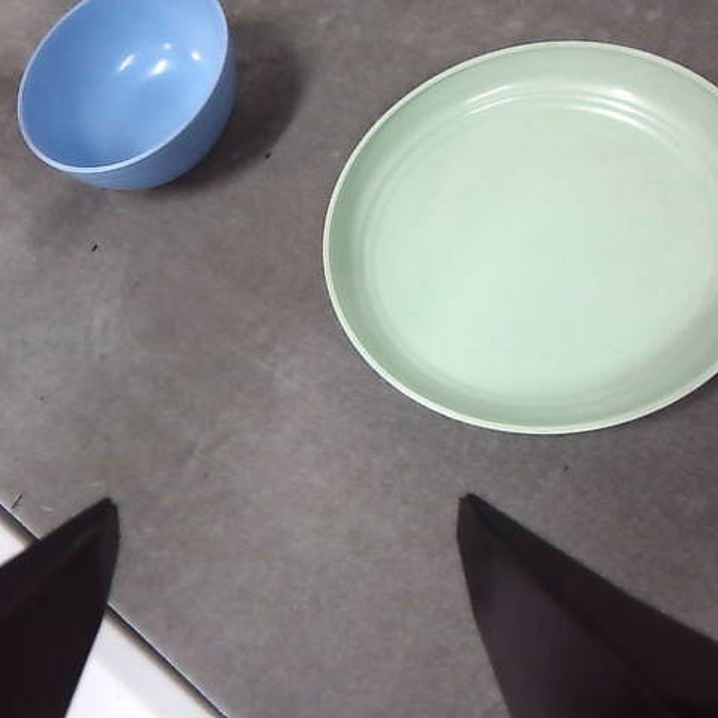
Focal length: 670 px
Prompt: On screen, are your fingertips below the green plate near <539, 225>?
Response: yes

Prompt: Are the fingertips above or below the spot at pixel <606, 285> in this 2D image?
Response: below

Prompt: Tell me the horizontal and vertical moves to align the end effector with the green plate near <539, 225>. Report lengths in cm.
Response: right by 12.5 / up by 1.2

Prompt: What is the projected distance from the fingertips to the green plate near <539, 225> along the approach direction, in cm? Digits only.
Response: 23.3

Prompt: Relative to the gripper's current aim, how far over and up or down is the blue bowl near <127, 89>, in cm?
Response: left by 10.4 / up by 7.5

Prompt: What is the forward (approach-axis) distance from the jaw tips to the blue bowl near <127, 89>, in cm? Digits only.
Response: 37.1

